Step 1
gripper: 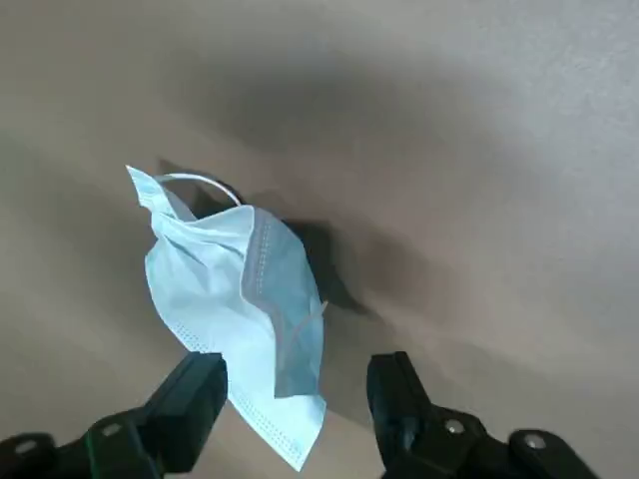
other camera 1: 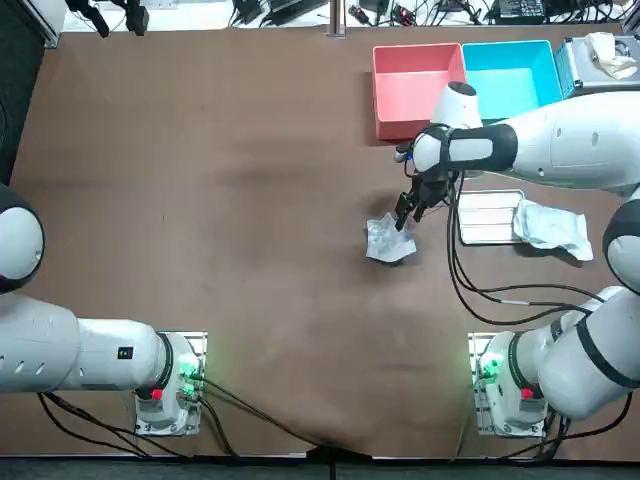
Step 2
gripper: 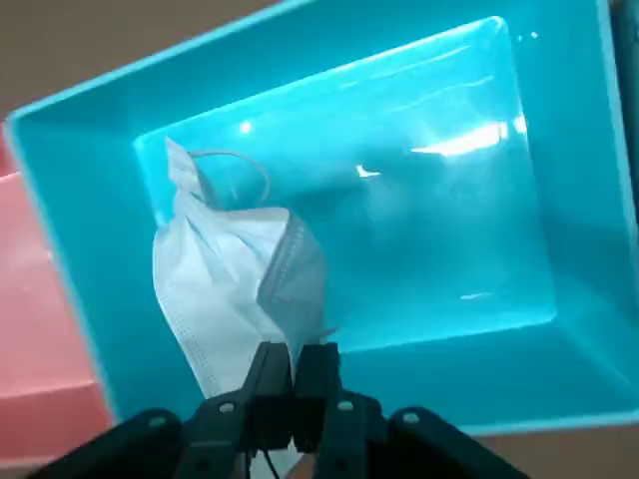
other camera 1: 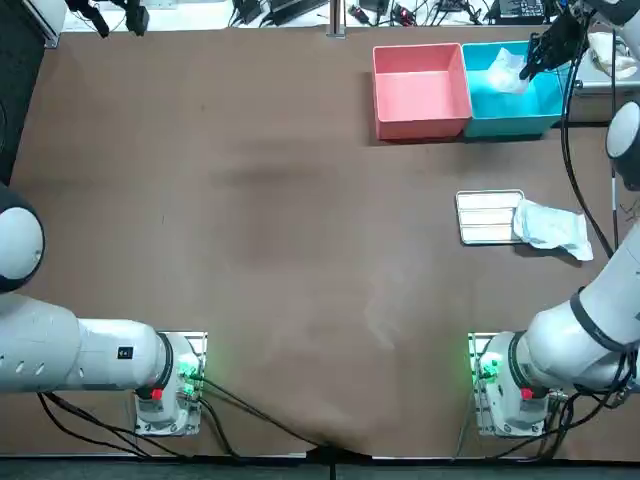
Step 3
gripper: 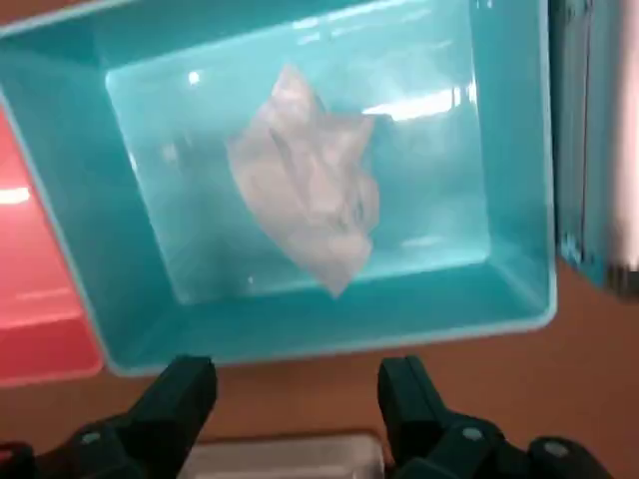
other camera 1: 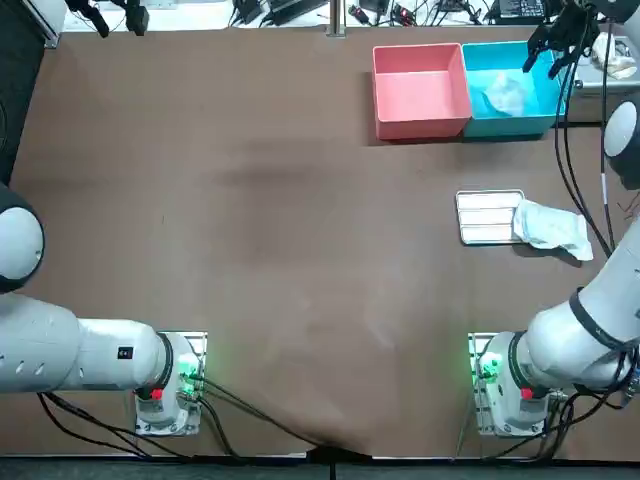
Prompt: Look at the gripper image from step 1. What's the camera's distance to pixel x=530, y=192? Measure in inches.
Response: 6.6 inches

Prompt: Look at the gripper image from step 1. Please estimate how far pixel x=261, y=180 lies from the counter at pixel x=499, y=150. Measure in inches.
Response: 4.6 inches

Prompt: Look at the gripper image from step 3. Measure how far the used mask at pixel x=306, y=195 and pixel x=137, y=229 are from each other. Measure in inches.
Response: 6.1 inches

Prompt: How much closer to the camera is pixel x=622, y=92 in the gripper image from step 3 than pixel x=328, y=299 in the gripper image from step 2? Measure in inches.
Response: 5.8 inches

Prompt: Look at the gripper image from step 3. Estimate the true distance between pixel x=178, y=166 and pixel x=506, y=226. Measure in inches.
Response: 10.8 inches

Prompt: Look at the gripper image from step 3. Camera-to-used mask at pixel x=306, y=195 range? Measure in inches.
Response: 12.7 inches

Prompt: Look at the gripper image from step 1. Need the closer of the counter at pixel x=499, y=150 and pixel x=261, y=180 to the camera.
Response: the counter at pixel x=499, y=150

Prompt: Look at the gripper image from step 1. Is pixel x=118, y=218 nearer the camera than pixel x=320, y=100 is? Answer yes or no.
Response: no

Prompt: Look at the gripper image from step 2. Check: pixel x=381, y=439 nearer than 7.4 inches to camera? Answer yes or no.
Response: yes

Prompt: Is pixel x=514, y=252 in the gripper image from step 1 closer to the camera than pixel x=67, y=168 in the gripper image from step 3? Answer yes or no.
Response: yes

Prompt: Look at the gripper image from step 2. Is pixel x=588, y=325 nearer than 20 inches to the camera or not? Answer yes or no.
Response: yes

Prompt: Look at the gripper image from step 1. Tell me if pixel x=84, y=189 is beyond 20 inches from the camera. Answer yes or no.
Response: no

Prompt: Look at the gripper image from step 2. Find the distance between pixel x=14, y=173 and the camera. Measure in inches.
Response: 14.2 inches

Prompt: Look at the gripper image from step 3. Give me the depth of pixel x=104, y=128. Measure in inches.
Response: 12.5 inches

